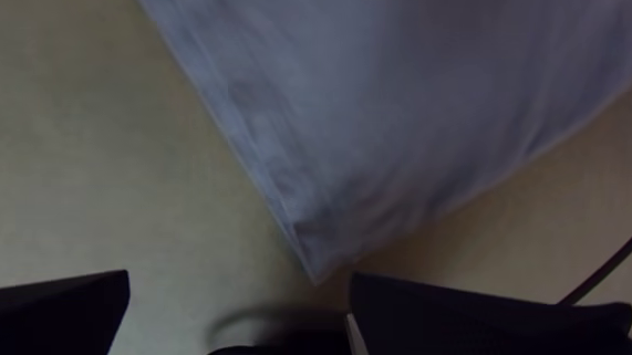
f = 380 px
1. In three-dimensional space, how far apart are pixel <468, 116> and pixel <427, 295> in mm?
137
2. pixel <427, 295> vs pixel <498, 60>, which is further away
pixel <498, 60>
3. Please determine how far apart pixel <6, 207> and pixel <498, 60> are. [mm]
288
4. Looking at this photo, what's the depth of pixel <460, 32> in mm?
173
